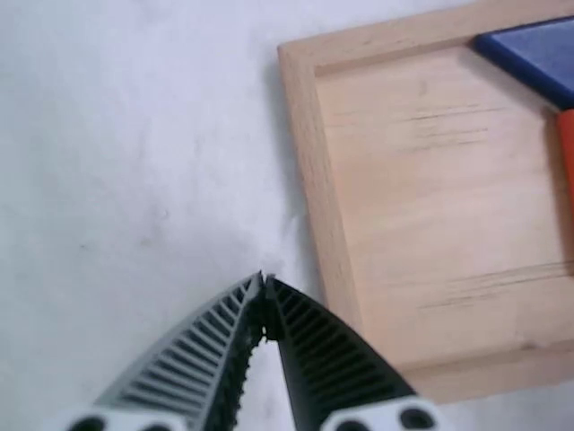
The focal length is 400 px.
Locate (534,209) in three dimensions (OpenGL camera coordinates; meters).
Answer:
(0.080, 0.002, -0.131)

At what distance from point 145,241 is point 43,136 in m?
0.050

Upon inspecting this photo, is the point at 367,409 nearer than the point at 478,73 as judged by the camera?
Yes

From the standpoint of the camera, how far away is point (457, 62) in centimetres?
13.0

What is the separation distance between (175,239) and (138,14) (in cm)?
7.6

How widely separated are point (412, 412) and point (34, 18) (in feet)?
0.534

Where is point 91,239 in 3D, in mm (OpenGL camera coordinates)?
(-66, -8, -137)

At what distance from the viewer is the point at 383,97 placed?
5.17 inches

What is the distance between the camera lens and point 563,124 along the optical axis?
0.418 ft

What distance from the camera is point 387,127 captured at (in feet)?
0.432

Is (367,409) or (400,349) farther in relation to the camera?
(400,349)

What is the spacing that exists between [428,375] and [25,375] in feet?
0.446

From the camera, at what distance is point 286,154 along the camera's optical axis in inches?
5.29

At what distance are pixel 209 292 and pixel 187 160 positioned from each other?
0.045 m

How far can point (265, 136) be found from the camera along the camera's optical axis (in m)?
0.135

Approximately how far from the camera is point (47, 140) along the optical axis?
0.451 ft

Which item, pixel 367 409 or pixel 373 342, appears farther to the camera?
pixel 373 342

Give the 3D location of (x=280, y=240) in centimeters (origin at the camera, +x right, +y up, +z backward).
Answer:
(-0.2, -0.8, -13.5)

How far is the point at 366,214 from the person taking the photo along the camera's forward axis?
0.133 m

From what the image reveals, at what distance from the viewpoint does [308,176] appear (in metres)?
0.132

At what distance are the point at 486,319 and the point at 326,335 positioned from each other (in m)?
0.065
